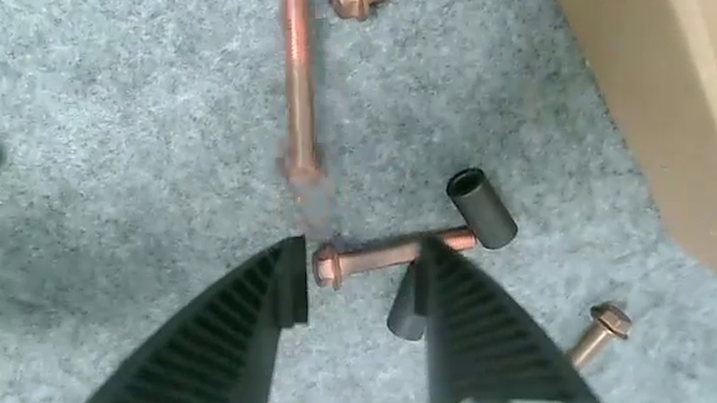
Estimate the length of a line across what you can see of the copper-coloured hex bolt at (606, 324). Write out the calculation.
True size ~ 3.2 cm
Edges: (574, 345), (624, 313)
Apparent size = sqrt((624 - 574)**2 + (345 - 313)**2) = 59 px
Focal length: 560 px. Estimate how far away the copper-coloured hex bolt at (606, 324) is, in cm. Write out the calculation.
Distance = focal length * true size / apparent size = 560 * 3.2 / 59 = 30.4 cm
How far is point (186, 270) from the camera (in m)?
0.239
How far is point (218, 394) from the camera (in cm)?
8.5
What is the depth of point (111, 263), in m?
0.231
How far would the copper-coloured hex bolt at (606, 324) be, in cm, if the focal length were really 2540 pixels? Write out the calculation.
Distance = focal length * true size / apparent size = 2540 * 3.2 / 59 = 137.8 cm
